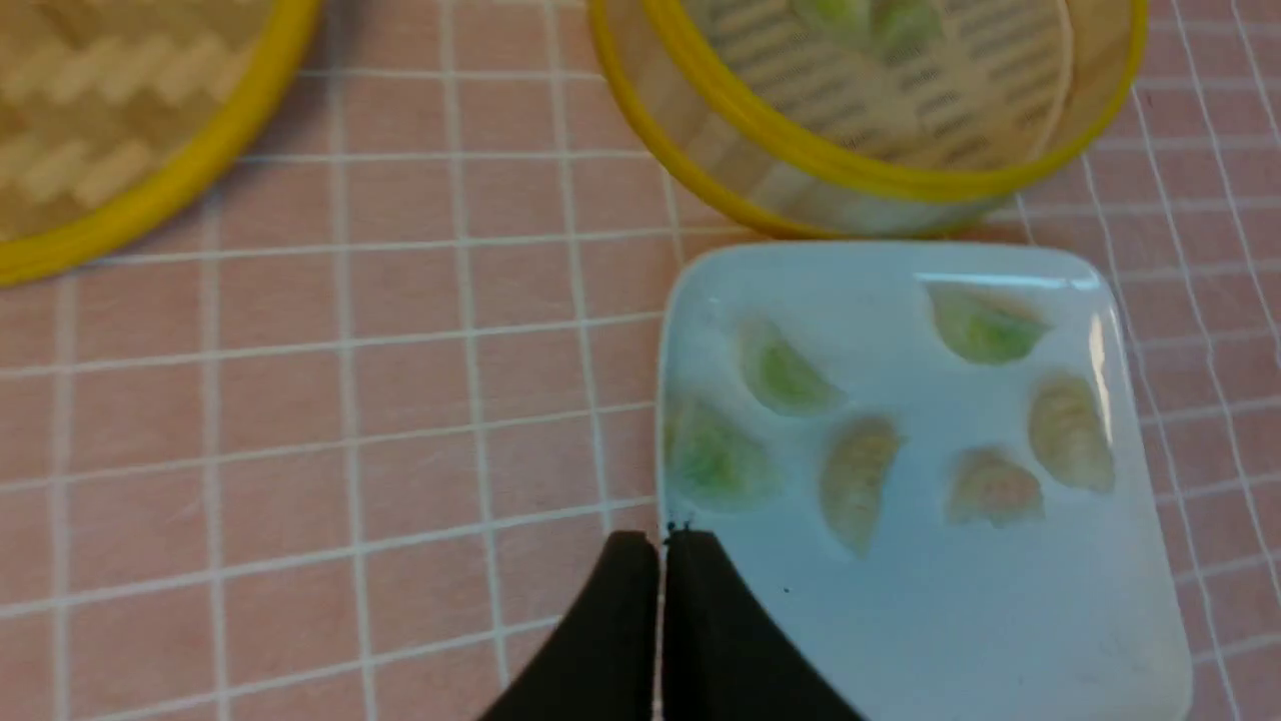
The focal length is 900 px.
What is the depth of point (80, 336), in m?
0.333
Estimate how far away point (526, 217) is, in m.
0.394
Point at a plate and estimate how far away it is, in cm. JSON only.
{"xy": [951, 622], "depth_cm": 39.6}
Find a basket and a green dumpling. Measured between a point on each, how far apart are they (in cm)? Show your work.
Basket: pixel (801, 180), depth ≈ 37.1 cm
Green dumpling: pixel (716, 462), depth ≈ 35.7 cm
Gap in the image plane ≈ 12.0 cm
Depth gap = 37.1 − 35.7 = 1.4 cm
Total distance = √(gap in the image plane² + depth gap²) = √(12.0² + 1.4²) = 12.1 cm
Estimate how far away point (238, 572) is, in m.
0.326
